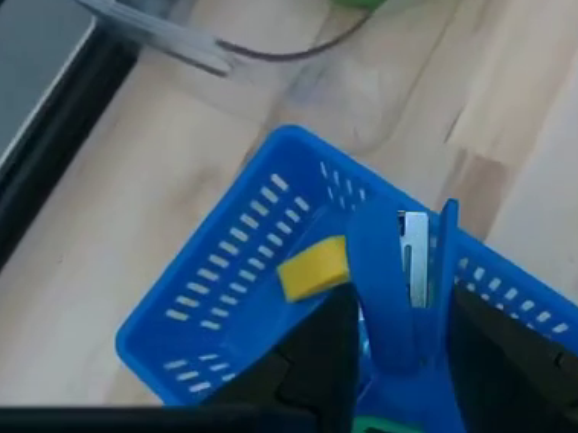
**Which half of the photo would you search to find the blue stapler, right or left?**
Right

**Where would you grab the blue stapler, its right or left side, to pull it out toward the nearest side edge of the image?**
Right

